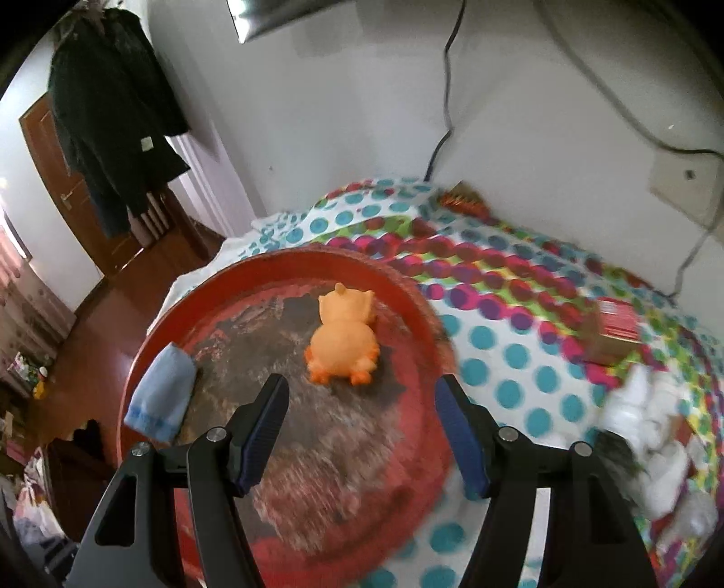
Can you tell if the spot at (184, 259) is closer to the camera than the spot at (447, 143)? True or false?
false

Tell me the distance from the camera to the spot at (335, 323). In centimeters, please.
Close to 21.5 centimeters.

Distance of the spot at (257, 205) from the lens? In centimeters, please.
That's 84.2 centimeters.

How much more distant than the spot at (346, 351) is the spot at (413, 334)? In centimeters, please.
I'd say 3.8 centimeters.

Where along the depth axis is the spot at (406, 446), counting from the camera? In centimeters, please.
Somewhere near 18.0 centimeters.

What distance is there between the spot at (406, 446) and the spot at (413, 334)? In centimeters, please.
It comes to 9.6 centimeters.

